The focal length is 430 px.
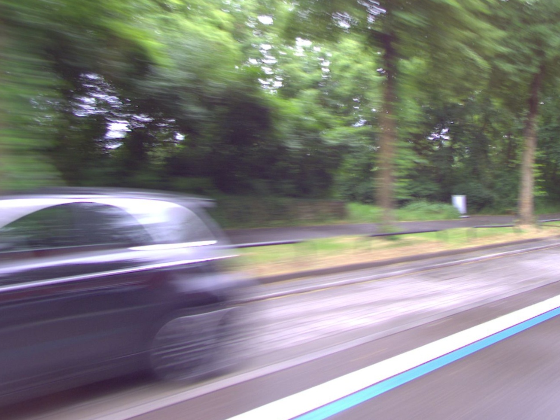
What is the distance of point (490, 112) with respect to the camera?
2445 centimetres

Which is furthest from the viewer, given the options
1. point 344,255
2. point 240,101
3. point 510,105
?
point 510,105

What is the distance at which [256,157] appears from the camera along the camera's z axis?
1413 cm

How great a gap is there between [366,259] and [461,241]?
12.8 ft

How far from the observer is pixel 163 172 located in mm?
13354

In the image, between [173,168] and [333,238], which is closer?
[333,238]

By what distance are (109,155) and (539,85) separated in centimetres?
1472

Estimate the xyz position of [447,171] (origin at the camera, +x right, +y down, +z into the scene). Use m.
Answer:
(11.53, -2.58, 28.75)

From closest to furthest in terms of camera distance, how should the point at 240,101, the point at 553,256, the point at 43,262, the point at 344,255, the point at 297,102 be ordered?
the point at 43,262 → the point at 344,255 → the point at 553,256 → the point at 240,101 → the point at 297,102

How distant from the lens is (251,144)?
1411 cm

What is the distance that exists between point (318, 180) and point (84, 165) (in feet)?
29.2

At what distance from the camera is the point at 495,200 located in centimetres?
2502

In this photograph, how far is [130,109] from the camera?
502 inches

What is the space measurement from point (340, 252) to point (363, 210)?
9.80m

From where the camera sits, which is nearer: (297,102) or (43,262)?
(43,262)

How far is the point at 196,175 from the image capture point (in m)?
15.0

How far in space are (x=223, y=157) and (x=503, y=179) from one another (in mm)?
21900

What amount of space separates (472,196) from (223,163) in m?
16.4

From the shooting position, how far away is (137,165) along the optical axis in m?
12.4

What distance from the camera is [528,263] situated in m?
9.06

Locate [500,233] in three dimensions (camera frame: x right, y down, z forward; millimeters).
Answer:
(6543, 685, 12427)

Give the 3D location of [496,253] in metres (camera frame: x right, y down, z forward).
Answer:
(5.22, 1.00, 10.12)

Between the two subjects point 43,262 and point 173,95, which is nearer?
point 43,262
